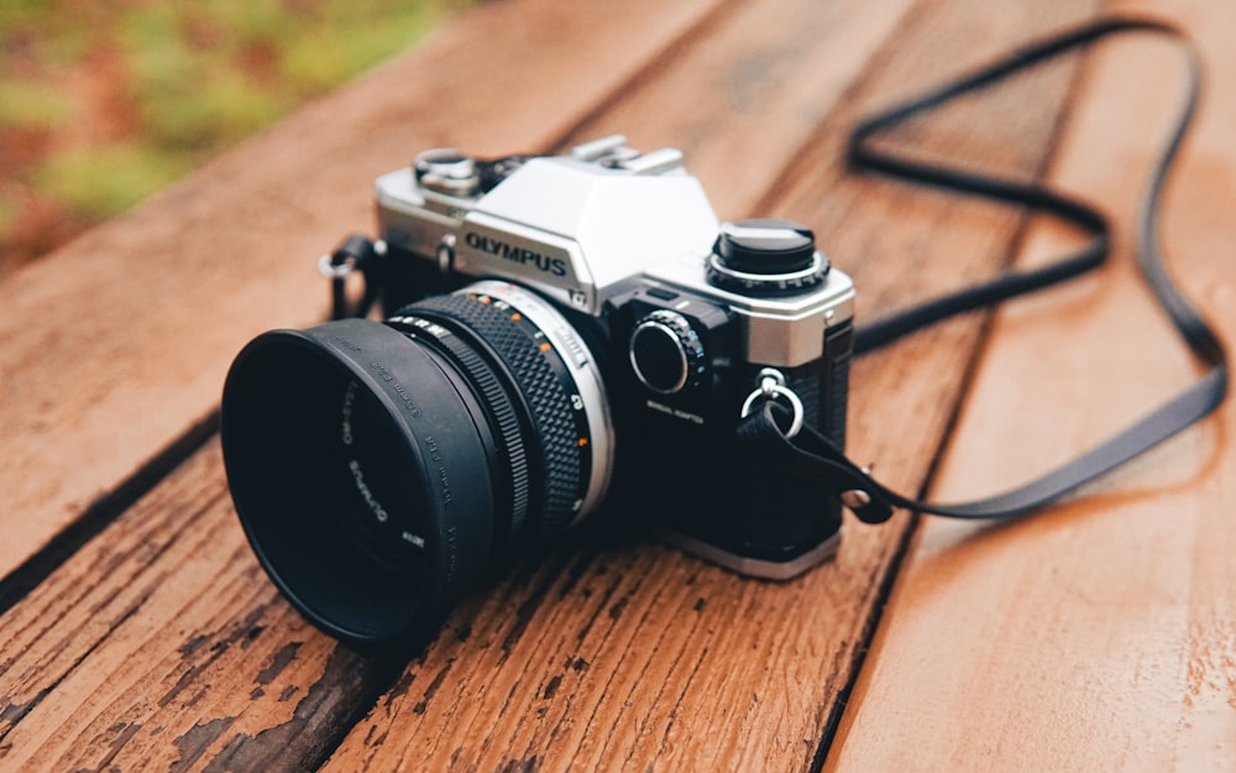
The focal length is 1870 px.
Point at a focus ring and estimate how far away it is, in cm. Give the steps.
Location: (534, 396)
Endpoints: (467, 294), (581, 500)
Size in pixels = sqrt((581 - 467)**2 + (500 - 294)**2) = 235 px
Actual size ~ 5.6 cm
Distance = focal length * actual size / size in pixels = 1870 * 5.6 / 235 = 44.6 cm
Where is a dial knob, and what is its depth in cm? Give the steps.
Location: (766, 257)
Endpoints: (708, 256), (827, 261)
Size in pixels = sqrt((827 - 708)**2 + (261 - 256)**2) = 119 px
Actual size ~ 2.8 cm
Distance = focal length * actual size / size in pixels = 1870 * 2.8 / 119 = 44.0 cm
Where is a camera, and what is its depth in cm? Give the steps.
Location: (538, 388)
Endpoints: (231, 482), (849, 285)
Size in pixels = sqrt((849 - 231)**2 + (482 - 285)**2) = 649 px
Actual size ~ 15.9 cm
Distance = focal length * actual size / size in pixels = 1870 * 15.9 / 649 = 45.8 cm
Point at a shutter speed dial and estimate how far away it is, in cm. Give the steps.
Location: (666, 353)
Endpoints: (650, 313), (681, 390)
Size in pixels = sqrt((681 - 650)**2 + (390 - 313)**2) = 83 px
Actual size ~ 2.0 cm
Distance = focal length * actual size / size in pixels = 1870 * 2.0 / 83 = 45.1 cm
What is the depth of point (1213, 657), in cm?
44.1
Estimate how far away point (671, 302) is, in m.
0.448
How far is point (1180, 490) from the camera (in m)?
0.510
